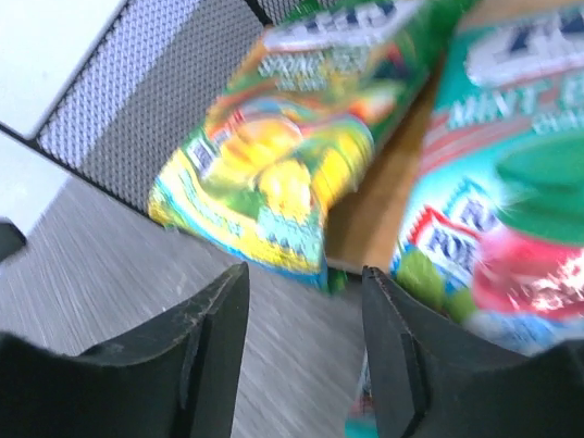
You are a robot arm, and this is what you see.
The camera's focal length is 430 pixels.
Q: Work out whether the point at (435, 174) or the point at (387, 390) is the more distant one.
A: the point at (435, 174)
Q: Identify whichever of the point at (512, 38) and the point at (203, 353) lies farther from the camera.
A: the point at (512, 38)
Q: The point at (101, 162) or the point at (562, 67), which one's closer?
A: the point at (562, 67)
